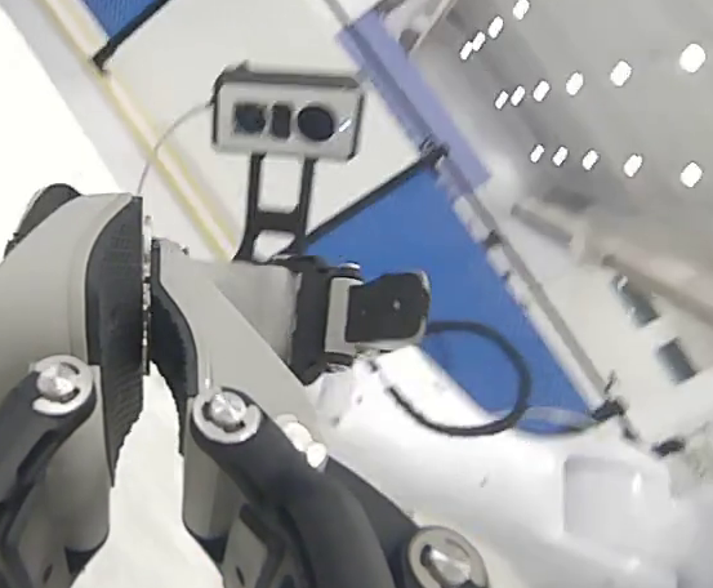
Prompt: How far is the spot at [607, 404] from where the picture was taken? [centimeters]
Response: It's about 347.6 cm away.

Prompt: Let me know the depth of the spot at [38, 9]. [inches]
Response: It's 101.5 in away.

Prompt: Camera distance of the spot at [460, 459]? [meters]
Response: About 0.451 m.

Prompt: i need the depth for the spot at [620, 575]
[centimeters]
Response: Depth: 48.3 cm.

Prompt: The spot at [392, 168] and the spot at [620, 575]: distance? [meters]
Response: Somewhere around 2.763 m.

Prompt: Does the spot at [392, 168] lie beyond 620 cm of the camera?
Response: No.

